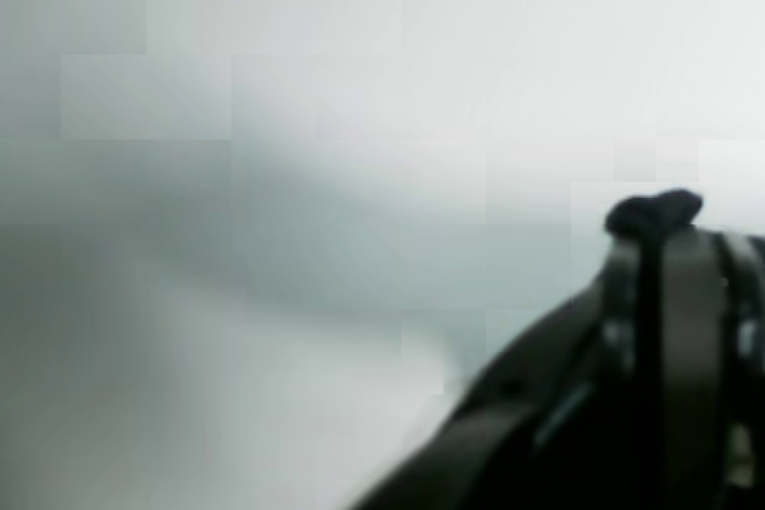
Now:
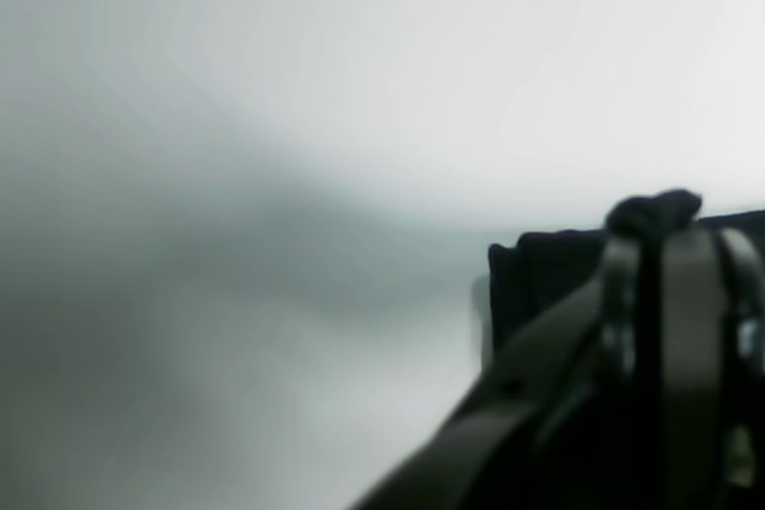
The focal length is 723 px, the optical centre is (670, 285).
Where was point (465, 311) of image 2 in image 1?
hidden
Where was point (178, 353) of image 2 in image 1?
[96, 507]
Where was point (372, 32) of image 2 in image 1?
[353, 179]
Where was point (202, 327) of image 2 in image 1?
[127, 479]
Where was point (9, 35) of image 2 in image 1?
out of view
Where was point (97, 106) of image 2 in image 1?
[40, 228]
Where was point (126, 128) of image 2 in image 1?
[70, 254]
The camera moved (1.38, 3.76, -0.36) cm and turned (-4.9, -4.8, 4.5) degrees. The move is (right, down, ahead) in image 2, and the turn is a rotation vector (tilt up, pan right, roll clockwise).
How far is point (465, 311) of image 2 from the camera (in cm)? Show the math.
In image 1: hidden, so can't triangulate
Estimated depth ≈ 23.3 cm
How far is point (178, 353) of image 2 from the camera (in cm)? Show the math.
In image 1: (96, 507)
Lens distortion: small
With the camera's turn undone = (96, 507) rotated by (4.9, 4.8, -4.5) degrees = (215, 468)
Shift in y = 468 - 353 = 115 px
Pixels from centre = 468 - 285 = 183 px
Depth = (focal length · move down - pixels from centre · move ahead) / shift = (723 · 3.76 - 183 · (-0.36)) / 115 = (2718.48 - (-65.88)) / 115 = 2784.36 / 115 = 24.2 cm
